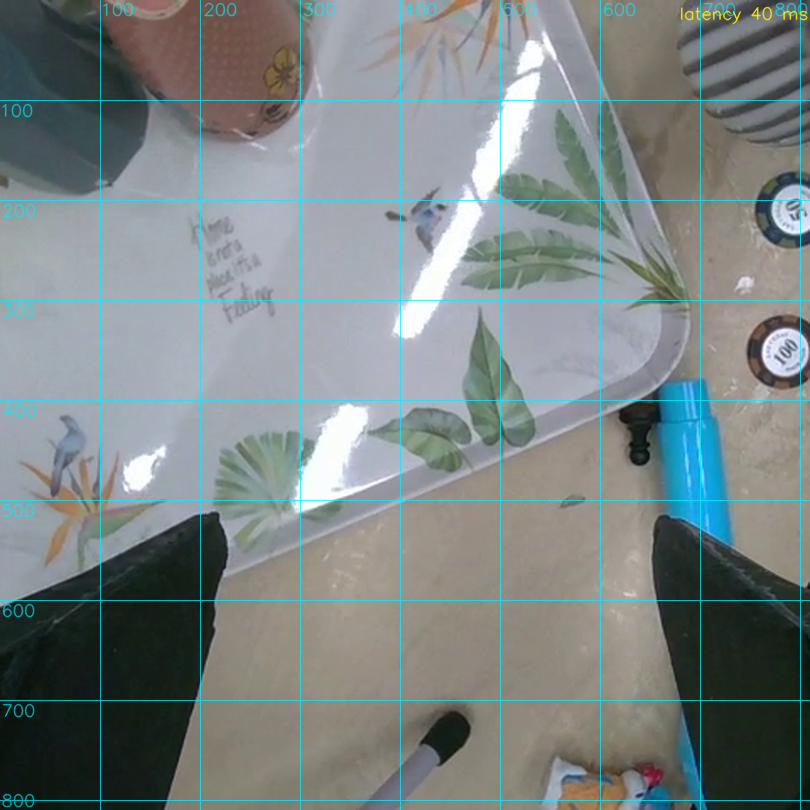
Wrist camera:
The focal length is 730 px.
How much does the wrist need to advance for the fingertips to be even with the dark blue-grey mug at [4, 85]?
roughly 20.3 cm
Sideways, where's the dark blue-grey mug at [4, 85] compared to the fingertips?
left: 17.7 cm
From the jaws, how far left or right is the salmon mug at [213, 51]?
left: 10.0 cm
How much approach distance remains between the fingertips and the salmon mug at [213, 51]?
roughly 22.7 cm
